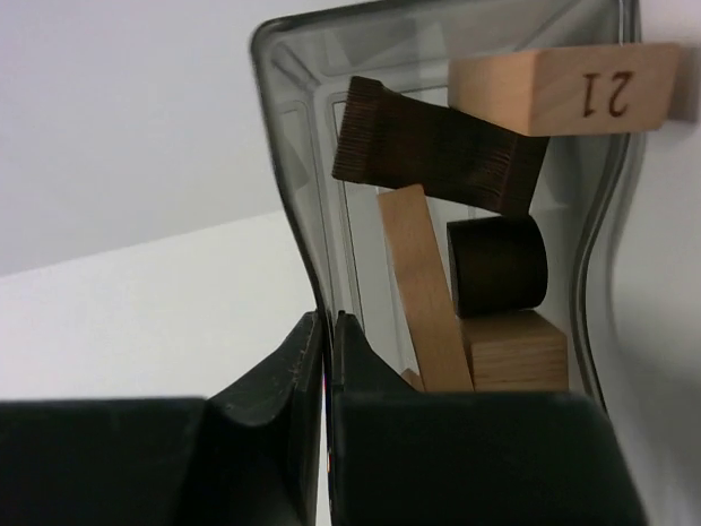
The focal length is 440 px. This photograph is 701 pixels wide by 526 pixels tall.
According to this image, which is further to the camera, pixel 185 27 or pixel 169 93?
pixel 169 93

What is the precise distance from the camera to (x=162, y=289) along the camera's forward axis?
1.798 ft

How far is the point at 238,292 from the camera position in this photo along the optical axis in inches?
20.80

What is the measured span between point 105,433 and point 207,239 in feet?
1.714

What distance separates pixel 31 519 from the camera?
1.12 inches

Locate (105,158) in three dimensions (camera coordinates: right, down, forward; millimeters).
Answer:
(-295, -125, 530)

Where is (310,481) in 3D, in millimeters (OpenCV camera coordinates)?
(-9, 46, 94)

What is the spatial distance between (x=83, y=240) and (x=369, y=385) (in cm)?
58.4

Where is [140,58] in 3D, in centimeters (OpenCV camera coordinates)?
(-23.2, -22.6, 48.7)

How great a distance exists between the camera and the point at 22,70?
1.590 feet

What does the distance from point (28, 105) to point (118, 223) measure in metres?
0.164

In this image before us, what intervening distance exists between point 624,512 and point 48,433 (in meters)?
0.040

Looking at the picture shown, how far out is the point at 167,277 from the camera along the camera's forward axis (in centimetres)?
54.5

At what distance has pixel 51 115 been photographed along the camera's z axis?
52.1 centimetres

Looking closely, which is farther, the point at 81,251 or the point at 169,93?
the point at 81,251

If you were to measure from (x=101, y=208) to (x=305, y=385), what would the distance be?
0.554 metres

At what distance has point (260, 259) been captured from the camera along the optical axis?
519mm

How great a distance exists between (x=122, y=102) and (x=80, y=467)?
0.576 m

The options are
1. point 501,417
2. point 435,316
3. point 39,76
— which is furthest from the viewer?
point 39,76

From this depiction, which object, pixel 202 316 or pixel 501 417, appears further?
pixel 202 316

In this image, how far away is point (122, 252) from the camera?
0.550 metres

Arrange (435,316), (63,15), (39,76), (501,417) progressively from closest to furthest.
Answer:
(501,417) → (435,316) → (63,15) → (39,76)

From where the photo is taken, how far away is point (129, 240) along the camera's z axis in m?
0.546
